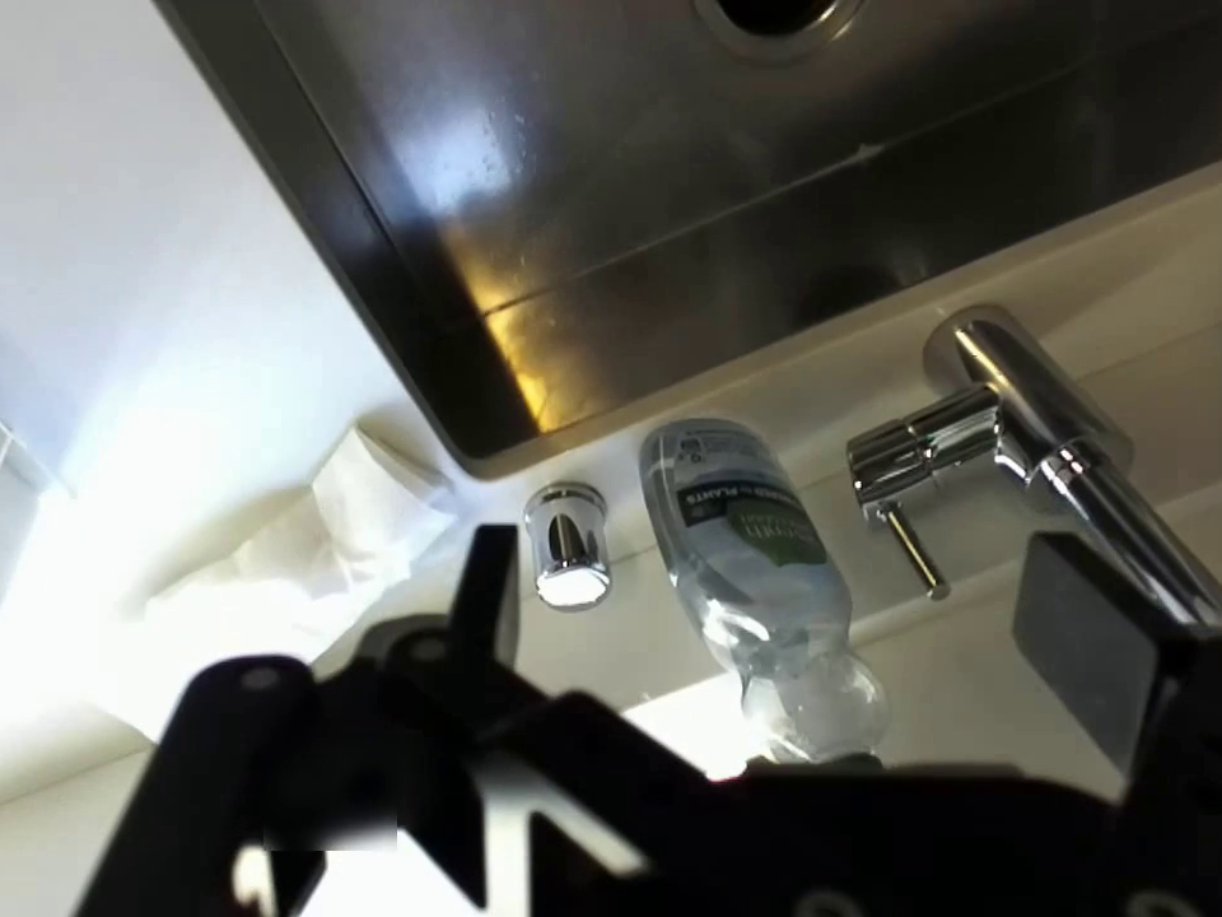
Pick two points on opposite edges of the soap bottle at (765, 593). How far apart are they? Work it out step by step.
True span ~ 7.4 cm
Edge pixels: (697, 629), (831, 559)
Apparent span = sqrt((831 - 697)**2 + (629 - 559)**2) = 151 px
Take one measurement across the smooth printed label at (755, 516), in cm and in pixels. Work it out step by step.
True span ~ 7.1 cm
Edge pixels: (687, 486), (821, 545)
Apparent span = sqrt((821 - 687)**2 + (545 - 486)**2) = 146 px
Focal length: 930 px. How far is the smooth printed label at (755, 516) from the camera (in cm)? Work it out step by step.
Depth = focal length * true span / apparent span = 930 * 7.1 / 146 = 45.2 cm
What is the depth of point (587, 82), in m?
0.556
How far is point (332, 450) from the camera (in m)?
0.471
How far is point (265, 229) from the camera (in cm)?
39.1
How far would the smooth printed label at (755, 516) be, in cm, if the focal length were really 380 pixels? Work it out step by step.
Depth = focal length * true span / apparent span = 380 * 7.1 / 146 = 18.5 cm
